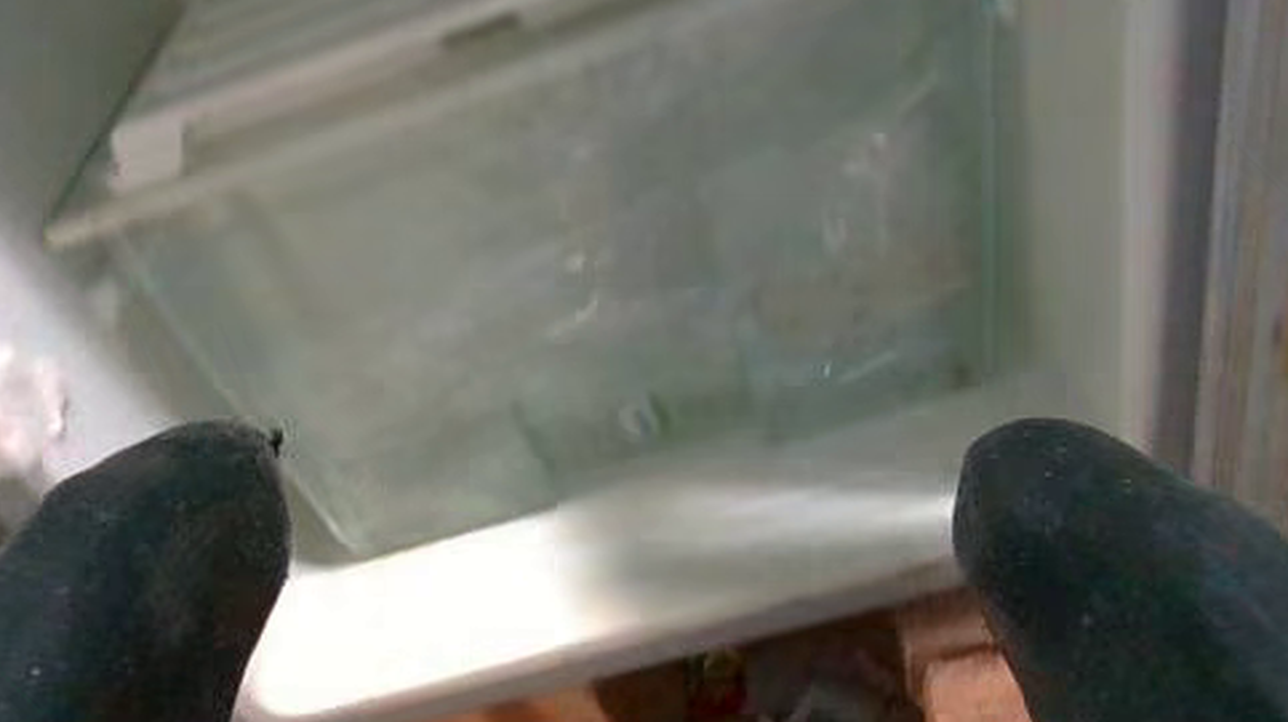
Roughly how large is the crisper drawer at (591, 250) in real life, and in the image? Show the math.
Actual size ≈ 34.6 cm
Edge pixels: (199, 360), (990, 139)
Size in the image = sqrt((990 - 199)^2 + (360 - 139)^2) = 821 px
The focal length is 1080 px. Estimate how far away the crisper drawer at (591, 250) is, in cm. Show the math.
Distance from the camera = focal length * actual size / size in the image = 1080 * 34.6 / 821 = 45.5 cm
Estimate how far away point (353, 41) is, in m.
0.396
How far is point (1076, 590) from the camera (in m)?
0.079
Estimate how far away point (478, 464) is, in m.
0.529
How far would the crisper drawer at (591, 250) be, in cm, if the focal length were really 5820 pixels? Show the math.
Distance from the camera = focal length * actual size / size in the image = 5820 * 34.6 / 821 = 245.3 cm
